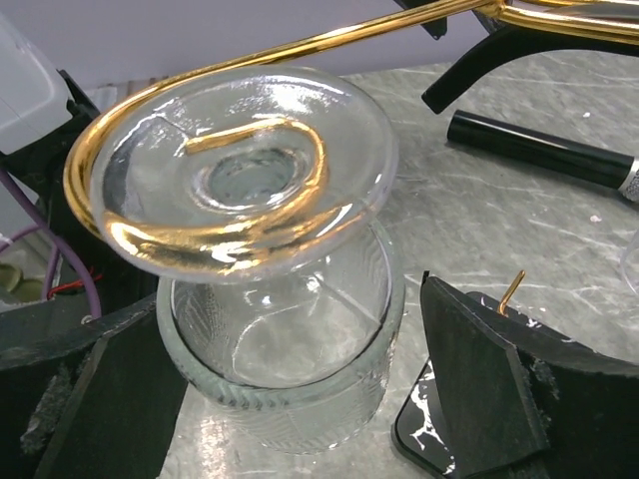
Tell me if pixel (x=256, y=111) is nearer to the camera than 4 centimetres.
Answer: no
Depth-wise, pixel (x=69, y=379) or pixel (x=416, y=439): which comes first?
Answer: pixel (x=69, y=379)
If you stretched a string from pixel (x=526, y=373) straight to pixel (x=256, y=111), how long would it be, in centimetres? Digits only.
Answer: 7.4
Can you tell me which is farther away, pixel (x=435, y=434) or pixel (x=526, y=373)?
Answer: pixel (x=435, y=434)
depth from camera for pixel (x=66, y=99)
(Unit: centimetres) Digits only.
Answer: 25.3
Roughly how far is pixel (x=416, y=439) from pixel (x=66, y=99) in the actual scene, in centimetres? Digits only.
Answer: 32.0
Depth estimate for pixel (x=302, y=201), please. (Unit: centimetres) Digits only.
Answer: 7.0
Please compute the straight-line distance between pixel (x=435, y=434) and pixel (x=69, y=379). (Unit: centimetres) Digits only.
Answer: 24.4
